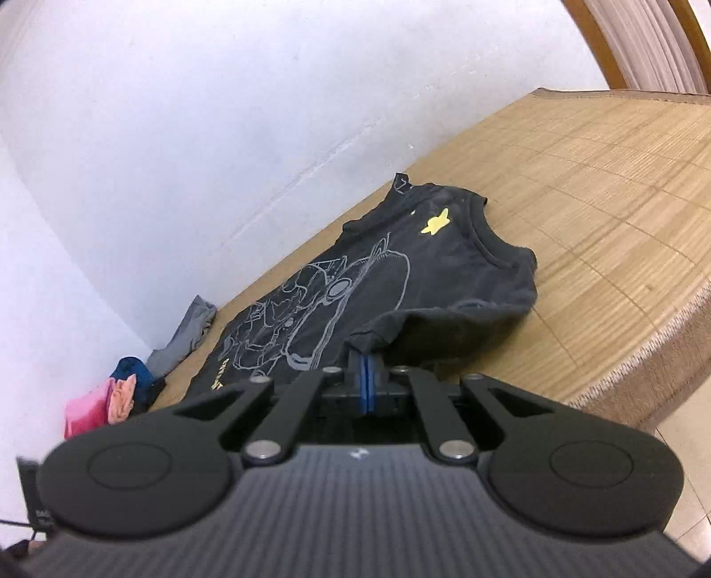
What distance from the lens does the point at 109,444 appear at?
0.052 metres

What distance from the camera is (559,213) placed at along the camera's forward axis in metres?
0.295

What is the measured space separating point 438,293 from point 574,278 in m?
0.131

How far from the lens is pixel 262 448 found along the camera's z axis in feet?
0.198

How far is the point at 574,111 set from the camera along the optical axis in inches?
17.67

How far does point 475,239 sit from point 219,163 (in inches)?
30.90

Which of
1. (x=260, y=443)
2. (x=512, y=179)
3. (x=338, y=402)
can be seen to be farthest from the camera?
(x=512, y=179)

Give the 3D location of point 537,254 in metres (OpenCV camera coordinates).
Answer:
(0.167, -0.045, 0.283)

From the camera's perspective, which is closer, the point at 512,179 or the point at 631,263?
the point at 631,263

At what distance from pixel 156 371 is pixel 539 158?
46.09 inches

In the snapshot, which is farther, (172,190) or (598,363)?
(172,190)

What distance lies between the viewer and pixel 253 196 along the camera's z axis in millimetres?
871

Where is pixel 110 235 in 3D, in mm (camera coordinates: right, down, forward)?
(-867, -227, 881)

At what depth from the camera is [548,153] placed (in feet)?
1.290

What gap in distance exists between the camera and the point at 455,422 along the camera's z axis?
71mm

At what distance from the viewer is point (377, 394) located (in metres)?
0.097

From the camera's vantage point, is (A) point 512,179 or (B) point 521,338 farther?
(A) point 512,179

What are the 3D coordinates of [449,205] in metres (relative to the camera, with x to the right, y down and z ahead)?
(0.123, -0.134, 0.440)

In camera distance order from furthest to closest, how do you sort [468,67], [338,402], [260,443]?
[468,67]
[338,402]
[260,443]

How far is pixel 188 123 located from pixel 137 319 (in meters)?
0.717

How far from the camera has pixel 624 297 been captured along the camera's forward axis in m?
0.183

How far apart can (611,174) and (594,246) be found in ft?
0.377

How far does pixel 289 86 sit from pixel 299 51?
0.111 m
